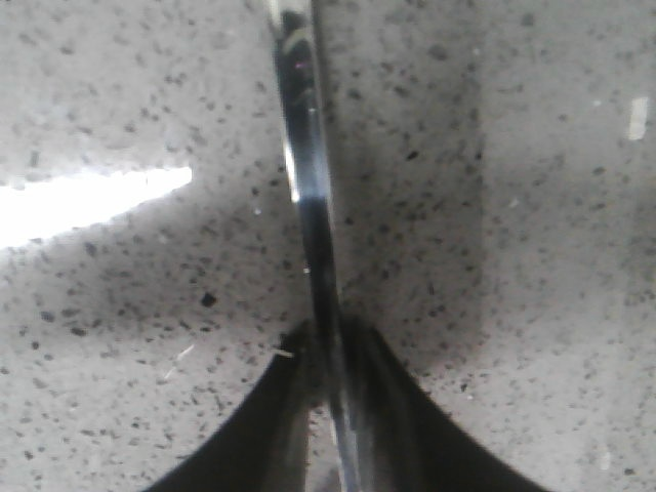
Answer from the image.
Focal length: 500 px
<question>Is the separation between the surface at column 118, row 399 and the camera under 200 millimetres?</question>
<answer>yes</answer>
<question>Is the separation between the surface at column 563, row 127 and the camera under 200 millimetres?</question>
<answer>yes</answer>
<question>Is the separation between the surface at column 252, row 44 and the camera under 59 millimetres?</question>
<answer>no</answer>
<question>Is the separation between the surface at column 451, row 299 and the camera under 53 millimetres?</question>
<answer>no</answer>
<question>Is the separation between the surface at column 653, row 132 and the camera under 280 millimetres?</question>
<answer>yes</answer>
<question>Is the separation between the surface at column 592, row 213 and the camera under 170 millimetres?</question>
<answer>yes</answer>
